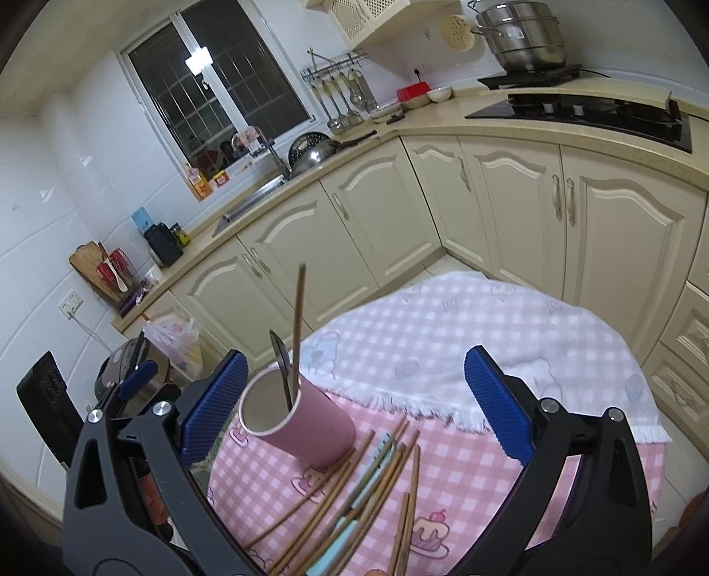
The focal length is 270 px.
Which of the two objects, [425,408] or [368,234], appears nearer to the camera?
[425,408]

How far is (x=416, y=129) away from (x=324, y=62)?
927 millimetres

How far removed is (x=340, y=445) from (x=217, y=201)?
163.9 centimetres

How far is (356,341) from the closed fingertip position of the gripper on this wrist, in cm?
27.1

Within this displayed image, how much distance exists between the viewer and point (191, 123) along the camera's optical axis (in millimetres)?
1295

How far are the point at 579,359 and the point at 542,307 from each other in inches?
3.41

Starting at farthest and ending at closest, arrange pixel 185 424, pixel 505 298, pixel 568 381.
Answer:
1. pixel 505 298
2. pixel 568 381
3. pixel 185 424

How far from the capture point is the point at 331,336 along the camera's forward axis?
1.389ft

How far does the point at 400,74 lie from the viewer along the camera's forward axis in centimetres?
151.2

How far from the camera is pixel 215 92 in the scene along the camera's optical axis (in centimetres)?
126.6

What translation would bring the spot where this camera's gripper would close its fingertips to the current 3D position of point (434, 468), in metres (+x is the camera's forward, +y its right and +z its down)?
(0.080, 0.075, 0.155)

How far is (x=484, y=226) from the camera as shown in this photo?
101.2 cm

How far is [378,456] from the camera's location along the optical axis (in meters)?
0.238

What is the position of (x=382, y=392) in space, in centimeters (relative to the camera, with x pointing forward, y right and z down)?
(30.3, 3.0, 14.2)

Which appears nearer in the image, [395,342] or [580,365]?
[580,365]

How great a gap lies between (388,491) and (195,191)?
174.8 cm

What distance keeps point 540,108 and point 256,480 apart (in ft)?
3.472

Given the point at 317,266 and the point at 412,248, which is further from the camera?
the point at 412,248

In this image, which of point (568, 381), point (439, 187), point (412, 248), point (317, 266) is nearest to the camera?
point (568, 381)

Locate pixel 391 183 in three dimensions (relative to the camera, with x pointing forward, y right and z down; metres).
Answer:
(1.244, 0.164, -0.424)

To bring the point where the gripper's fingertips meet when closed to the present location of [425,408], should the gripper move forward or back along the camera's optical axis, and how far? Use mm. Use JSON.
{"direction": "forward", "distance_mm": 133}

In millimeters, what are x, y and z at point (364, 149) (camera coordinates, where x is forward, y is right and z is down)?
(1135, 34, -548)

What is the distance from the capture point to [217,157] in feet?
4.789

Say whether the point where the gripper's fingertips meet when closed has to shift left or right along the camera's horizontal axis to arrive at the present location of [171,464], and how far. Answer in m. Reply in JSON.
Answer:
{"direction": "left", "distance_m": 0.047}

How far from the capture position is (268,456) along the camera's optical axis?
293 mm

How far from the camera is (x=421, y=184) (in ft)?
4.215

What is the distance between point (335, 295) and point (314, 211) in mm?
451
